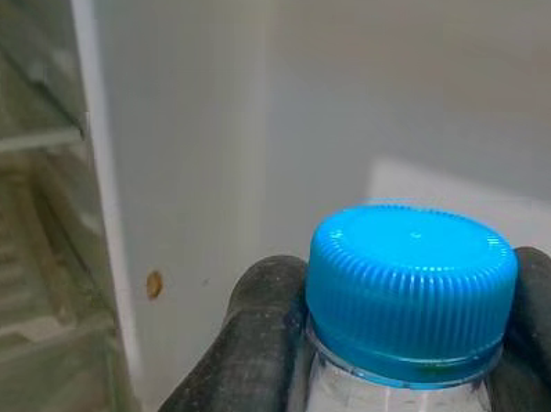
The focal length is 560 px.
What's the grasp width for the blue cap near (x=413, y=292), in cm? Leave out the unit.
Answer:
2.8
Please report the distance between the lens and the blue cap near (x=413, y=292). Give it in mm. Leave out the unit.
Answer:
68
